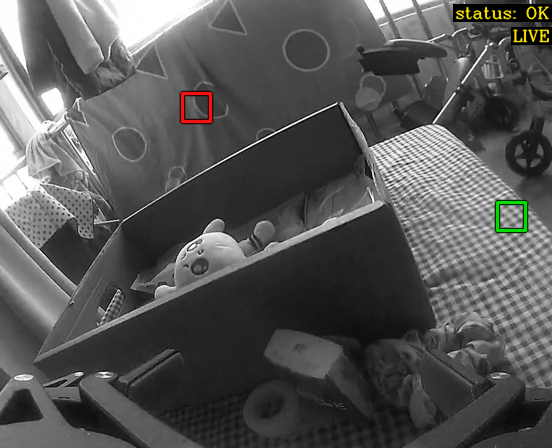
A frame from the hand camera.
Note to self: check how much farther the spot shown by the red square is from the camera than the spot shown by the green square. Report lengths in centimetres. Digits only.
145.9
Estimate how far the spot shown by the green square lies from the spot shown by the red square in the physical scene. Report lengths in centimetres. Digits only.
168.1
